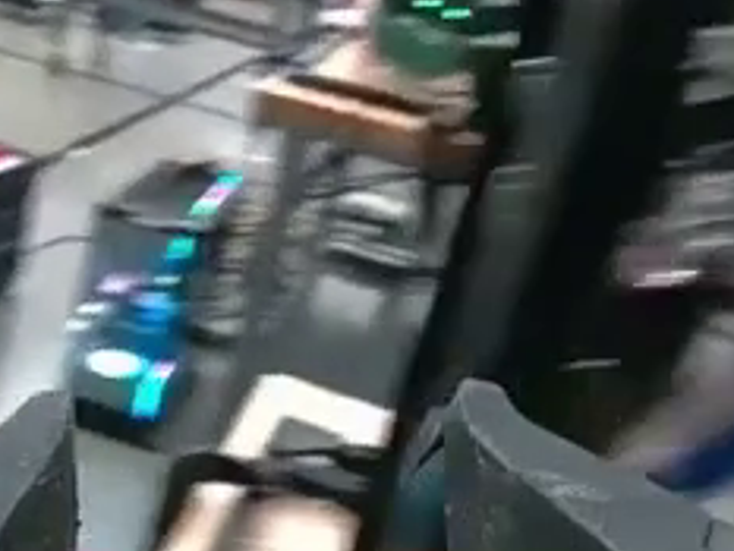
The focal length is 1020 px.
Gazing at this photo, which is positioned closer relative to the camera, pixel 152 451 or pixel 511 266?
pixel 511 266

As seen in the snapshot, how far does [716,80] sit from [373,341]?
2.583 metres

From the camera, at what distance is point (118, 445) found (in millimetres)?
2079

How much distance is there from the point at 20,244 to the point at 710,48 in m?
2.479

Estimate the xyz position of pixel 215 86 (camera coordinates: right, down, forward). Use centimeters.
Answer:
(-66.7, -82.2, 440.2)

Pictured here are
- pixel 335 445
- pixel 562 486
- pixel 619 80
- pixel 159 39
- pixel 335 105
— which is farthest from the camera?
pixel 159 39

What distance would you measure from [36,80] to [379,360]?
236.3 centimetres

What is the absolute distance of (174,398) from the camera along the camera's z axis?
221.9cm

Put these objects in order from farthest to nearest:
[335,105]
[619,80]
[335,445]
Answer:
[335,105], [335,445], [619,80]

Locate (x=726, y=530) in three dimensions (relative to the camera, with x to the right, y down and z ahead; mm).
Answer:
(25, 18, 80)

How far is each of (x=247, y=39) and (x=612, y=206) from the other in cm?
493.7

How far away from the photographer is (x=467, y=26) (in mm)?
2016

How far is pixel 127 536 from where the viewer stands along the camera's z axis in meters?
1.819

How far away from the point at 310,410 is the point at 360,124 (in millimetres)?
1090

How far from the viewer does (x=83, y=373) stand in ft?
6.844

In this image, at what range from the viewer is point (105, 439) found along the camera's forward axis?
2.089 meters

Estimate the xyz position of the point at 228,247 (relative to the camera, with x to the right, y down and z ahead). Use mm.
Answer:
(-315, -63, 2267)

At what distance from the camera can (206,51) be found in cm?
481.5

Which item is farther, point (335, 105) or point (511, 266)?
point (335, 105)

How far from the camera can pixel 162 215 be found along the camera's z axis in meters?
2.001

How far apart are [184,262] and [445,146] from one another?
55.9 cm

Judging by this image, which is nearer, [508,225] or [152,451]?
[508,225]

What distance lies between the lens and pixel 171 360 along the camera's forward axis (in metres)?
2.133
